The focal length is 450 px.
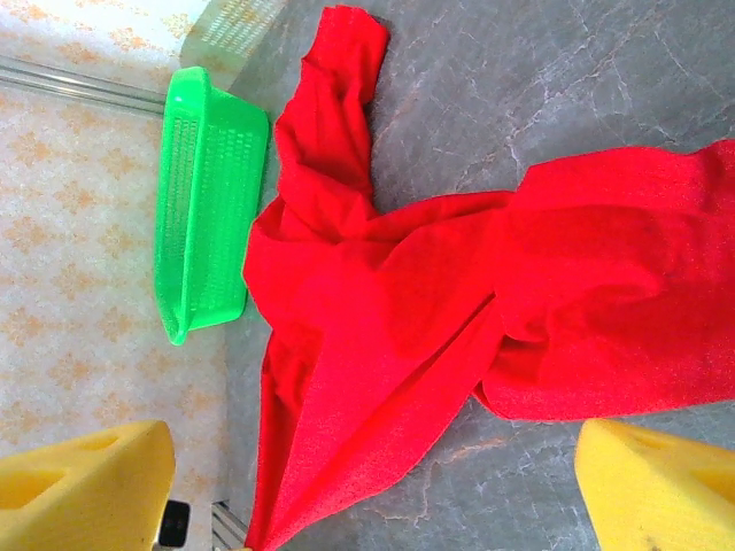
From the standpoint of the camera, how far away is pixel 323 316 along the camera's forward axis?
0.342 m

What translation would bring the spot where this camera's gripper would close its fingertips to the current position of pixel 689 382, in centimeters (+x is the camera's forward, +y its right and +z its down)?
(9.5, 13.4, 1.2)

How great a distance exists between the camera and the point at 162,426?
0.292 ft

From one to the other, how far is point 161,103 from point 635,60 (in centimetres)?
82.4

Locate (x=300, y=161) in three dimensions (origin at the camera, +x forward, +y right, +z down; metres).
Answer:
(0.400, -0.064, -0.099)

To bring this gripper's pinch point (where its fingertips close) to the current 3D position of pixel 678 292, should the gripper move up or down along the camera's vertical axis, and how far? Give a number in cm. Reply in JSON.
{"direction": "up", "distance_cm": 2.6}

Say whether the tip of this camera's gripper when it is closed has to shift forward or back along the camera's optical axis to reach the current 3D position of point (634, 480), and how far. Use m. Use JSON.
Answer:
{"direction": "back", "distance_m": 0.019}

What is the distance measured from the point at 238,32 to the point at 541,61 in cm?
55.4

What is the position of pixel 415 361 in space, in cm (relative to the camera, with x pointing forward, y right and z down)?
(28.1, 2.7, 5.6)

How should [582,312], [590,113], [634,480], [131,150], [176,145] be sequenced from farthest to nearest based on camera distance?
1. [131,150]
2. [176,145]
3. [590,113]
4. [582,312]
5. [634,480]

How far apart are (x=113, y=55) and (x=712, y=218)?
2.713 ft

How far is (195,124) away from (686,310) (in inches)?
29.12

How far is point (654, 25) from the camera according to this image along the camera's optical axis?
0.216 meters

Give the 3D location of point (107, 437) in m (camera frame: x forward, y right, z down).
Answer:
(0.082, -0.049, 0.031)

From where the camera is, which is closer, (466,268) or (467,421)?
(466,268)

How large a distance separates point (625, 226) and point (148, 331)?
2.515 feet

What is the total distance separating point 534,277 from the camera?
232 millimetres

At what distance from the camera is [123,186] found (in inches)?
30.88

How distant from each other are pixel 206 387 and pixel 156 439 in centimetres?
78.9

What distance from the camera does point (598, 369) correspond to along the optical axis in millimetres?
210

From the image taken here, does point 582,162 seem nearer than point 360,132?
Yes

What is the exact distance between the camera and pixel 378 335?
29.7 centimetres

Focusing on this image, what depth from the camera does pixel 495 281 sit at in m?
0.253

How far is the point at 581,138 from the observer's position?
245mm

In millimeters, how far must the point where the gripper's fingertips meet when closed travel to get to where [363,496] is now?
268

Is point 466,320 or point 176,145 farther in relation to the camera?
point 176,145

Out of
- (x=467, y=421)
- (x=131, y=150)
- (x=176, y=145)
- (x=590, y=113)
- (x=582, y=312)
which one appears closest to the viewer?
(x=582, y=312)
